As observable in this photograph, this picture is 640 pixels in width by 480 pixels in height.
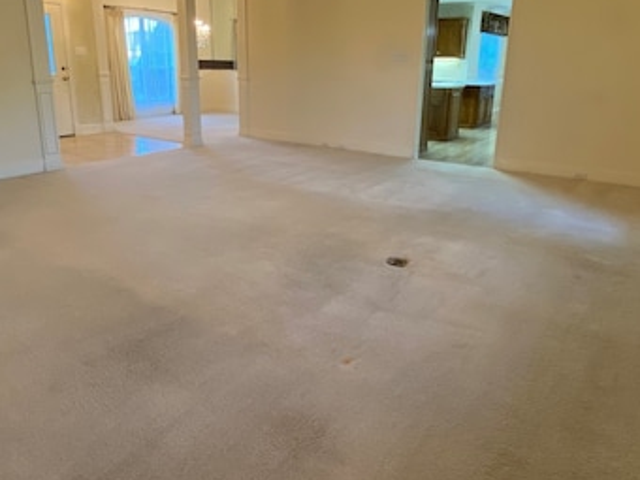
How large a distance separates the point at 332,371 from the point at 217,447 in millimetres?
578

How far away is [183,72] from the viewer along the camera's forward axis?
20.7ft

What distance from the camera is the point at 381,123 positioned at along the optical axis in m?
6.36

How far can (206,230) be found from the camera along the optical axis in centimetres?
358

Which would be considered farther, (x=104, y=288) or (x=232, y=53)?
(x=232, y=53)

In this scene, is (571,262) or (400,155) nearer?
(571,262)

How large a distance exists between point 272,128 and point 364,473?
626 cm

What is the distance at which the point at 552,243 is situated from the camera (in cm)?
353

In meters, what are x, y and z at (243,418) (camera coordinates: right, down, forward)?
(-0.28, 0.62, 1.84)

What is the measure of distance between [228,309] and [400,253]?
4.14 ft

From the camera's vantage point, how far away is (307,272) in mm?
2991

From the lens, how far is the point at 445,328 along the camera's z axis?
2.45m

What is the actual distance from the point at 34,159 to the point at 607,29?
598cm

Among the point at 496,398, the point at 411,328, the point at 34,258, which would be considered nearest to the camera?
the point at 496,398

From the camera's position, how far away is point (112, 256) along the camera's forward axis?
10.2 feet

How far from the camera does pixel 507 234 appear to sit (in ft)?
12.1

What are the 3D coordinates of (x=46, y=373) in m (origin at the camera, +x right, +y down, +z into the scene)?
(-1.11, 0.52, 2.03)

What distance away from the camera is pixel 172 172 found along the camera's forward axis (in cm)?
526

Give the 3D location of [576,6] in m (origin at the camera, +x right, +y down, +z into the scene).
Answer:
(2.55, -2.35, 4.85)

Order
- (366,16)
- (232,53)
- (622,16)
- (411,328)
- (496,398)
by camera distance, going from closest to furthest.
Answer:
(496,398), (411,328), (622,16), (366,16), (232,53)

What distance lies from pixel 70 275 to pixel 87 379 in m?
1.06

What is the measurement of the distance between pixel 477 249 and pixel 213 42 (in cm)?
940

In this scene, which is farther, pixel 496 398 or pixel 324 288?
pixel 324 288
